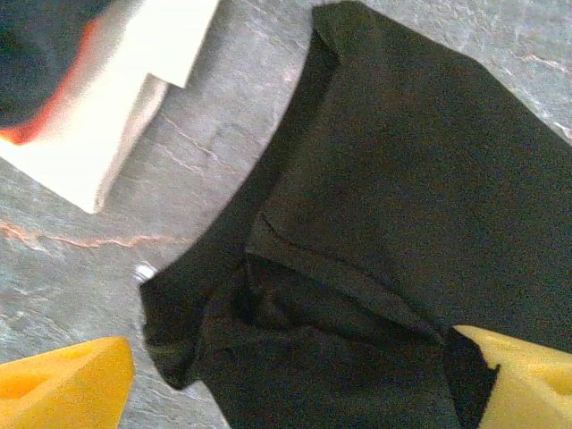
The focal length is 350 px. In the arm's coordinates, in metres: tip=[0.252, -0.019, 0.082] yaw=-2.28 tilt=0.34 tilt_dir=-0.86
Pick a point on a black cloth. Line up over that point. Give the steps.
Black cloth: at (399, 214)
Spot straight below the gripper: (280, 278)
Gap right in the image ≈ 0.055 m
Gap up in the image ≈ 0.026 m
Image right, in the arm's axes = (cos(yaw), sin(yaw)) = (cos(-2.28), sin(-2.28)) = (-0.651, -0.759)
Image up, in the arm's axes = (-sin(yaw), cos(yaw)) = (0.759, -0.651)
Move = gap right * image right + gap up * image up = 0.055 * (-0.651, -0.759) + 0.026 * (0.759, -0.651) = (-0.016, -0.059) m
Goal = tip + move = (0.252, -0.019) + (-0.016, -0.059) = (0.236, -0.078) m
Length of the move = sqrt((-0.016)^2 + (-0.059)^2) = 0.061 m
Lined up before the move (within 0.02 m)? 0.061 >= 0.02, so no
